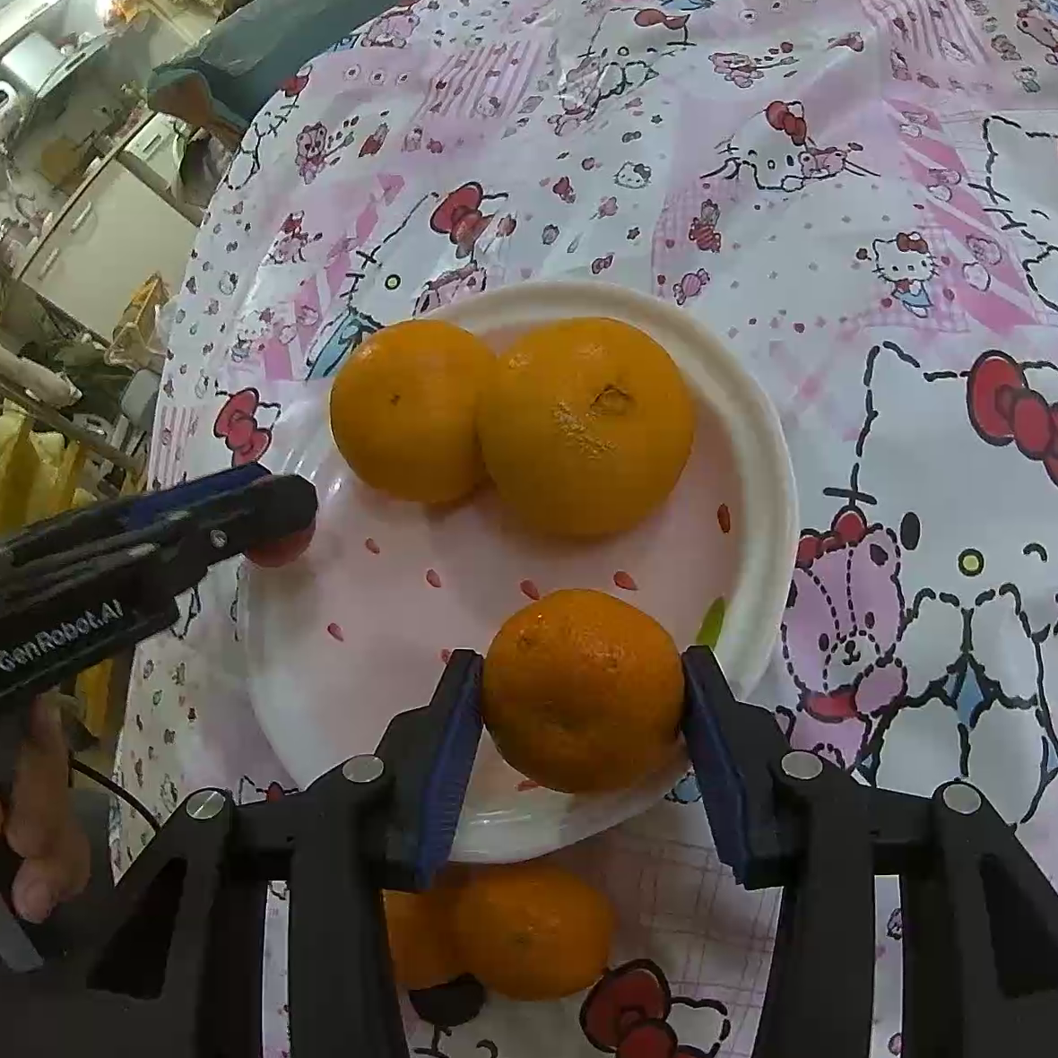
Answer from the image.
Is the Hello Kitty cloth seen at (1007, 287) farther from the left or right edge of the photo? left
To keep a napkin apart from the Hello Kitty cloth seen at (1007, 287), which side of the photo, right or left, should it be placed on? left
